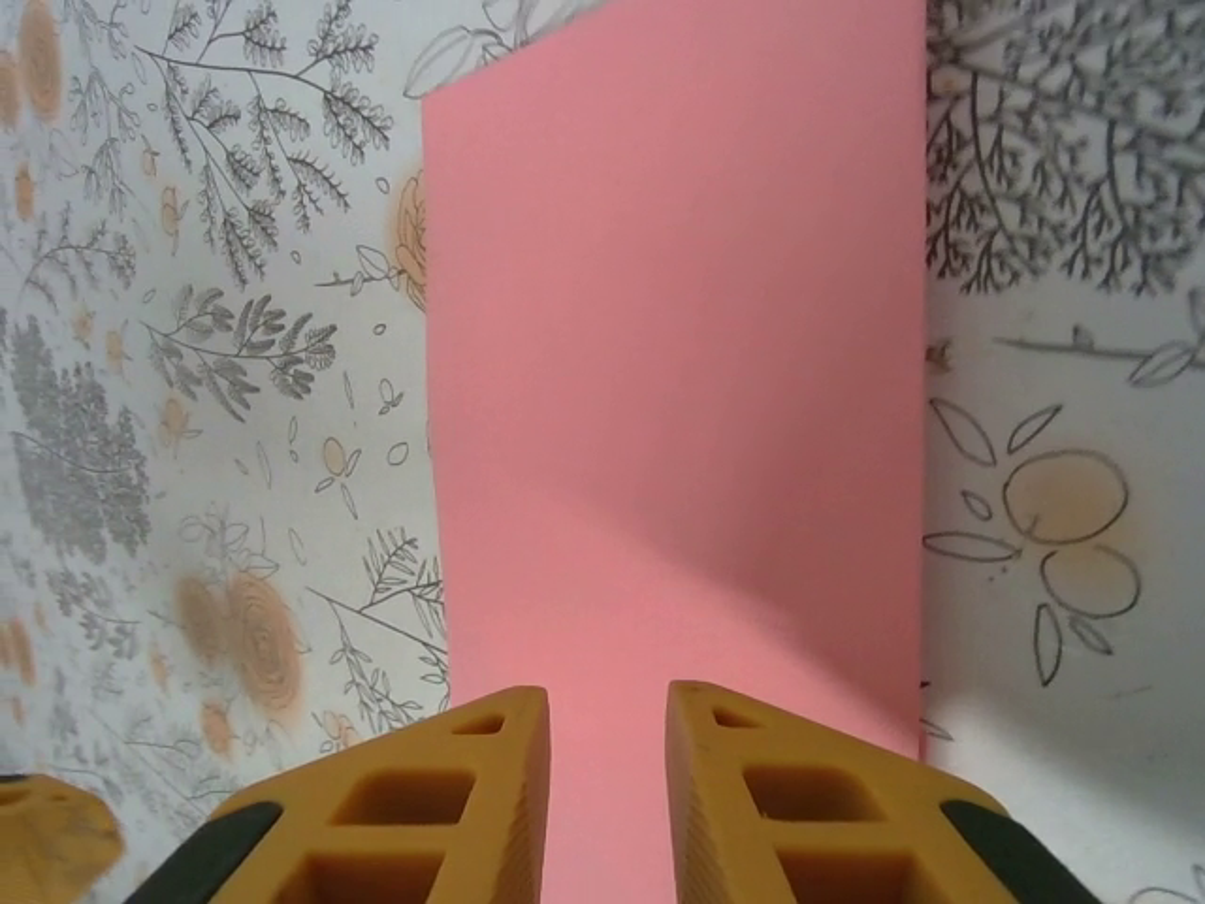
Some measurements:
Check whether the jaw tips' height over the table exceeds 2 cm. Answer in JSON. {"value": true}
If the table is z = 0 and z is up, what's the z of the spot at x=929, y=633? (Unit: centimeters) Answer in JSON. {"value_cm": 0.0}
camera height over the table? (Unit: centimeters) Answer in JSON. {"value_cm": 9.9}
